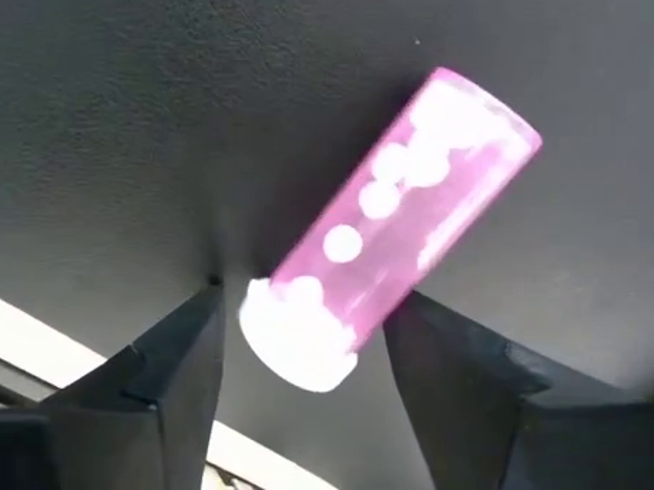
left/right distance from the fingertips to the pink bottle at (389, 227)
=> 9 mm to the right
